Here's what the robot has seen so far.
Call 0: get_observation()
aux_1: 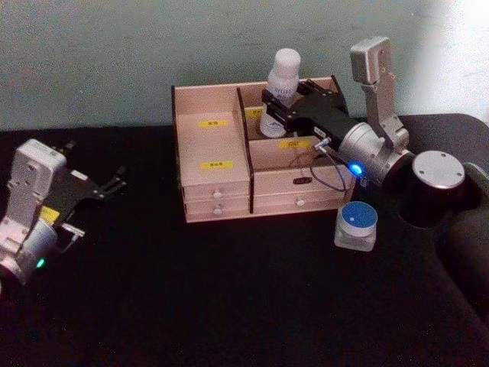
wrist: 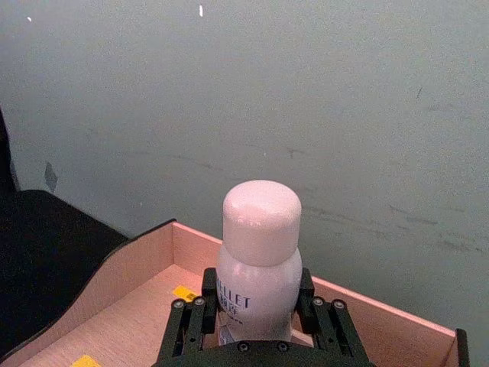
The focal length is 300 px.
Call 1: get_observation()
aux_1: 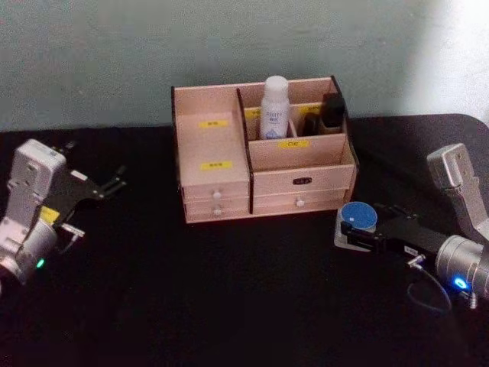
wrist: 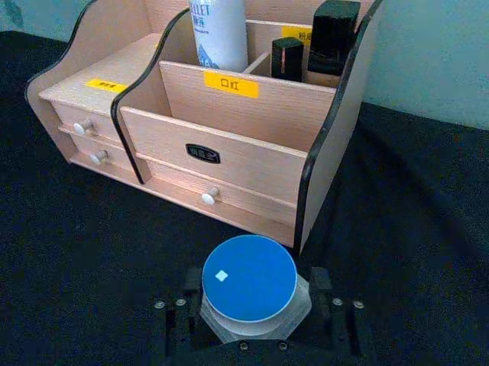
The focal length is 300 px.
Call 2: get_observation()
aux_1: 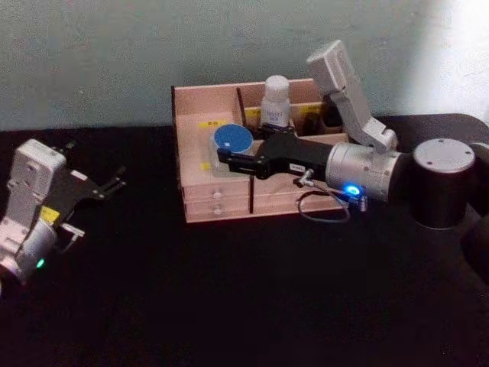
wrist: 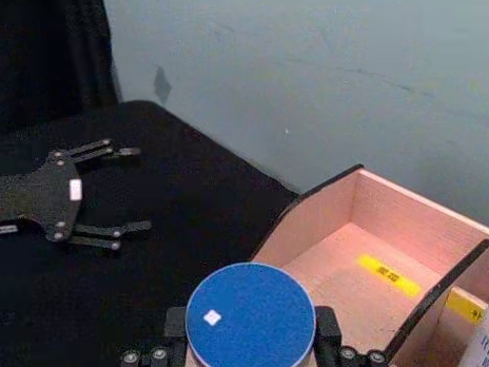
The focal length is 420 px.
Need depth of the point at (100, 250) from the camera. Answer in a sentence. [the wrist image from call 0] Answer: The depth is 51.5cm.
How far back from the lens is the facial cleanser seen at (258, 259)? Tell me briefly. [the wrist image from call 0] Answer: Close to 12.4cm.
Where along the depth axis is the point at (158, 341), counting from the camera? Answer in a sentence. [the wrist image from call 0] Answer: The point at (158, 341) sits about 25.1cm away.
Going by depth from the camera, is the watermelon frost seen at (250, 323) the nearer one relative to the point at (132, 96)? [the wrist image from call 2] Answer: yes
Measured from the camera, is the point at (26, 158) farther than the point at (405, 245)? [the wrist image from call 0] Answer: yes
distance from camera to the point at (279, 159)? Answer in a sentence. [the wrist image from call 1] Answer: It's 19.5cm away.
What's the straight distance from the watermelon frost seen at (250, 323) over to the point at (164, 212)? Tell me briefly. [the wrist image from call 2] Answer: About 39.0cm apart.
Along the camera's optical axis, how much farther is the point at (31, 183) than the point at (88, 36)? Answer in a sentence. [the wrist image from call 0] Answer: It's 31.2cm farther away.
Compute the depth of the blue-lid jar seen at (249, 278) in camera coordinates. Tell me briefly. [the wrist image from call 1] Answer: 14.9cm.
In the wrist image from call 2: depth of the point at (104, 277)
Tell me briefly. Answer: 43.0cm or so.
